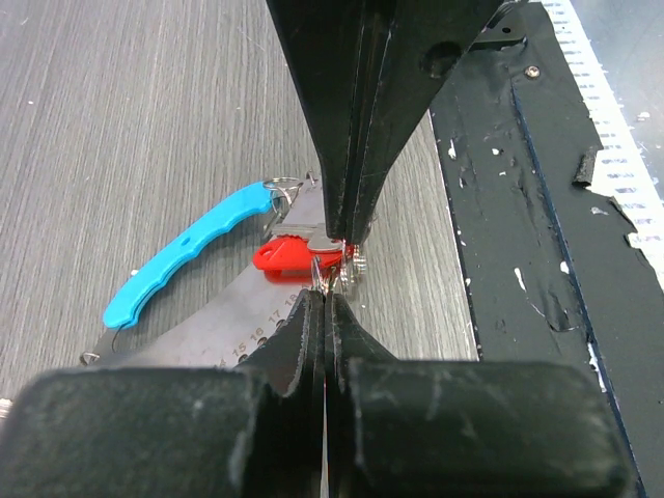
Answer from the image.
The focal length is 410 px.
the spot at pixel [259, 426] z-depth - 3.8 cm
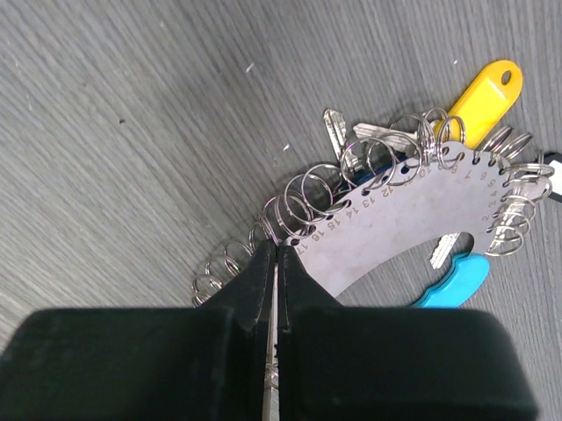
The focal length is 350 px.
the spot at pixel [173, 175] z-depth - 14.0 cm
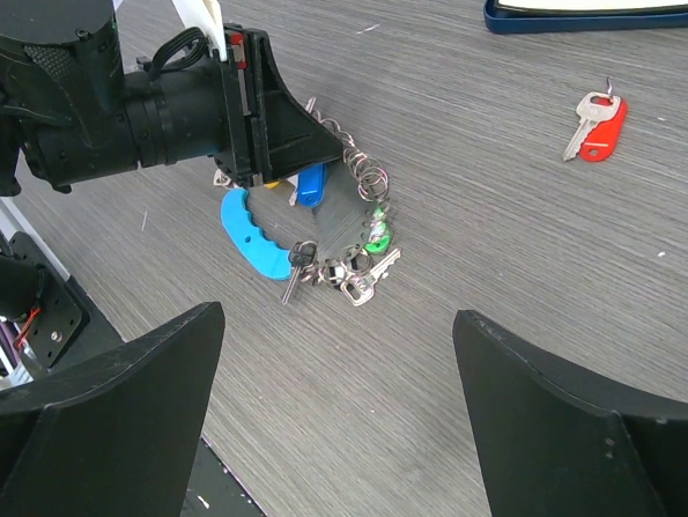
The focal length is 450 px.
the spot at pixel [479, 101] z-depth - 34.6 cm
